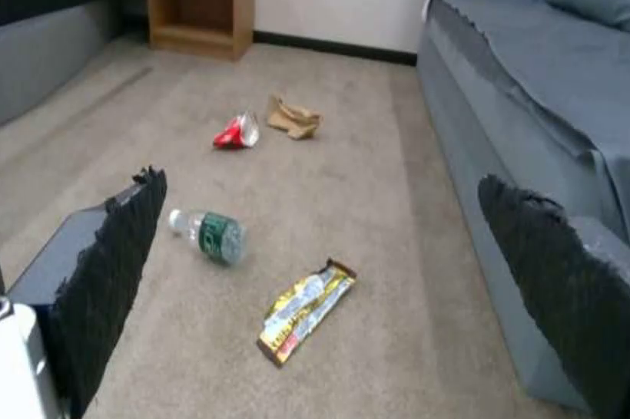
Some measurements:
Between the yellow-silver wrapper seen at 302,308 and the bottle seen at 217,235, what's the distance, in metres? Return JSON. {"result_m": 0.176}
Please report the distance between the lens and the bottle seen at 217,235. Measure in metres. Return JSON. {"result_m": 0.661}
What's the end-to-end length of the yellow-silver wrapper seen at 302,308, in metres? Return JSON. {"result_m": 0.202}
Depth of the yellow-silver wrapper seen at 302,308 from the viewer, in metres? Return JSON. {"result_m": 0.618}
